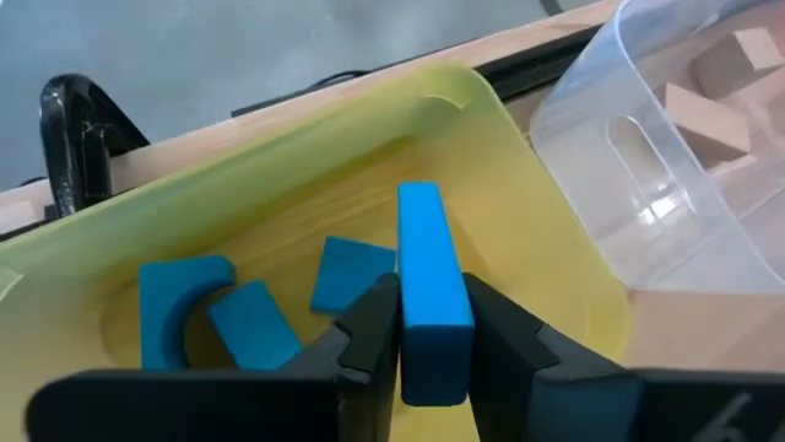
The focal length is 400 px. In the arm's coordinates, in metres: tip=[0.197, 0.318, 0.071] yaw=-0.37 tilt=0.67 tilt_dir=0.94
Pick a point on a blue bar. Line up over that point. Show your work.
Blue bar: at (429, 289)
Going straight down, the gripper lands at: (431, 294)
Offset right in the picture: about -0.006 m
Offset up in the picture: about -0.001 m
Picture right, in the arm's axes = (cos(yaw), sin(yaw)) = (cos(-0.37), sin(-0.37)) = (0.932, -0.362)
Picture up, in the arm's axes = (-sin(yaw), cos(yaw)) = (0.362, 0.932)
Move = offset right * picture right + offset up * picture up = -0.006 * (0.932, -0.362) + (-0.001) * (0.362, 0.932) = (-0.006, 0.001) m
New position = tip + move = (0.197, 0.318) + (-0.006, 0.001) = (0.191, 0.319) m
Length of the move = sqrt((-0.006)^2 + 0.001^2) = 0.006 m
Lined up before moving (within 0.02 m)? 0.006 < 0.02, so yes
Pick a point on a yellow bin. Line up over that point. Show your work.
Yellow bin: at (540, 233)
Going straight down, the gripper lands at: (431, 294)
Offset right in the picture: about 0.058 m
Offset up in the picture: about 0.030 m
Picture right, in the arm's axes = (cos(yaw), sin(yaw)) = (cos(-0.37), sin(-0.37)) = (0.932, -0.362)
Picture up, in the arm's axes = (-sin(yaw), cos(yaw)) = (0.362, 0.932)
Move = offset right * picture right + offset up * picture up = 0.058 * (0.932, -0.362) + 0.030 * (0.362, 0.932) = (0.065, 0.007) m
New position = tip + move = (0.197, 0.318) + (0.065, 0.007) = (0.262, 0.325) m
Length of the move = sqrt(0.065^2 + 0.007^2) = 0.065 m
Lined up before moving (within 0.02 m)? 0.065 >= 0.02, so no
